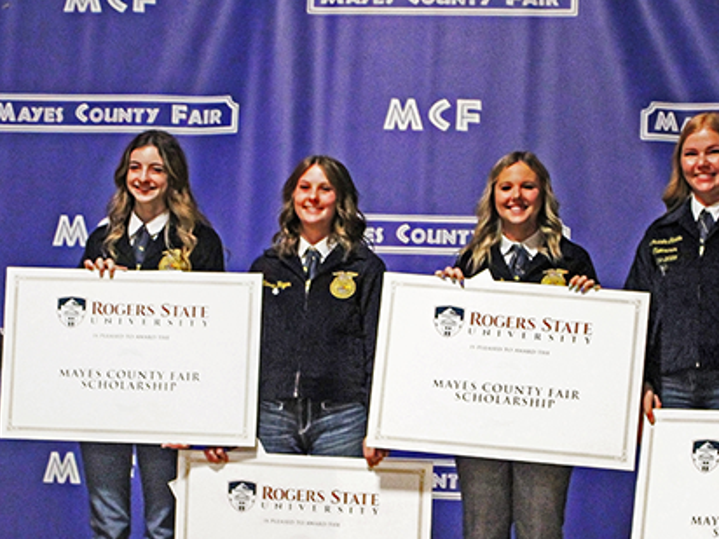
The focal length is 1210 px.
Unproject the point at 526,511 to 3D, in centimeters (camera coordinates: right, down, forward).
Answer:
(46, 66, 329)

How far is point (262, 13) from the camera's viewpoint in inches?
165

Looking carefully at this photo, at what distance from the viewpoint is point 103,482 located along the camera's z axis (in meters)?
3.39

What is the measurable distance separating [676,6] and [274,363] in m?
1.86

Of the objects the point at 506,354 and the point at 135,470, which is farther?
the point at 135,470

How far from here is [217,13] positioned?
4179 mm

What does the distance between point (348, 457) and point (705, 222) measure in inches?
45.8

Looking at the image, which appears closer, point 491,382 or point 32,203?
point 491,382

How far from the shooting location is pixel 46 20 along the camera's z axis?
423 cm

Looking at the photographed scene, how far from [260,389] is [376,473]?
398 millimetres

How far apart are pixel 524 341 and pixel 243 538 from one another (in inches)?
37.6

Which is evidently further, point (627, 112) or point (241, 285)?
point (627, 112)

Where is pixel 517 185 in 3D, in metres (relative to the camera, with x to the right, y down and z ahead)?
(0.43, -0.23, 3.31)

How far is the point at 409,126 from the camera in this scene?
413 centimetres

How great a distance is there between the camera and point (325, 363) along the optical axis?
3.30 m

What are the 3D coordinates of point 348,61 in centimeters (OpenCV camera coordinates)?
(-4, -71, 416)

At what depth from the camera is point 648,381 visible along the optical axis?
3351 mm

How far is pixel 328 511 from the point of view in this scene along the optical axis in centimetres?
334

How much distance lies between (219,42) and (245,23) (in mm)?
112

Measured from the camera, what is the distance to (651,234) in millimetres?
3378

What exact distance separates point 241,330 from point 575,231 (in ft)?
4.28
